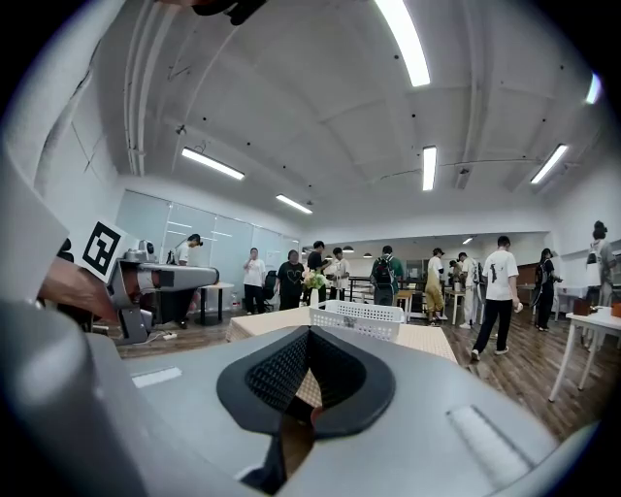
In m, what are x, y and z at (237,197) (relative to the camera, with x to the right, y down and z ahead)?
(-1.992, -1.429, 3.598)

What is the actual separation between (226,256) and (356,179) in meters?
3.964

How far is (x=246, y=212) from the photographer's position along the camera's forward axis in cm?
382.8

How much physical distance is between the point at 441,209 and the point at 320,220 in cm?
379.0

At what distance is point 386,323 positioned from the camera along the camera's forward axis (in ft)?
1.295

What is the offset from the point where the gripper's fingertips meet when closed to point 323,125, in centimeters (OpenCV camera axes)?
(23.8, -232.9, 209.2)

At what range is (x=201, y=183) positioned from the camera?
284.4 cm

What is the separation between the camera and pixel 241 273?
11.762ft

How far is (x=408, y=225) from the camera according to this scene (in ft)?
11.452

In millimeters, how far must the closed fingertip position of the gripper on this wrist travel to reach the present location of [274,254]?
4544

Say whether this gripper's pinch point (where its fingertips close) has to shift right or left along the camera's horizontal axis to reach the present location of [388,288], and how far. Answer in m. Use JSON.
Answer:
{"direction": "right", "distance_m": 1.296}

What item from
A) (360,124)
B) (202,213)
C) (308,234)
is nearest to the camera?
(360,124)

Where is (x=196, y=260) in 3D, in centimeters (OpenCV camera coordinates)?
(-248.9, 22.4, 271.7)

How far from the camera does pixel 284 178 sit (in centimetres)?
362.7

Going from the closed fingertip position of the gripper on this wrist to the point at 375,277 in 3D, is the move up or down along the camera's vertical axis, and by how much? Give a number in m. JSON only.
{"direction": "down", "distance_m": 0.415}

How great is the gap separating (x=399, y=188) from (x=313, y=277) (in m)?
4.070

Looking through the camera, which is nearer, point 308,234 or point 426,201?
point 426,201

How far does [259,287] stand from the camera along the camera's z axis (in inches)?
127.60

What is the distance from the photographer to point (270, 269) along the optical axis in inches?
172.36

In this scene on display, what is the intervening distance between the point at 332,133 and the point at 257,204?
9.172 feet

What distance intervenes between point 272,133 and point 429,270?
167.04 inches

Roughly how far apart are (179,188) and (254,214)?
2.061 m

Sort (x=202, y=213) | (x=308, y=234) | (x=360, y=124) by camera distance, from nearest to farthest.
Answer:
(x=360, y=124) < (x=202, y=213) < (x=308, y=234)

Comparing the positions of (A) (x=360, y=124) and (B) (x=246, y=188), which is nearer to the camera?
(A) (x=360, y=124)

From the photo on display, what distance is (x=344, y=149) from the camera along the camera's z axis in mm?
2754

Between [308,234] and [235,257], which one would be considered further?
[308,234]

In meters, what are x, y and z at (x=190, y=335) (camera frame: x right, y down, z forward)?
(-1.760, 1.246, 1.607)
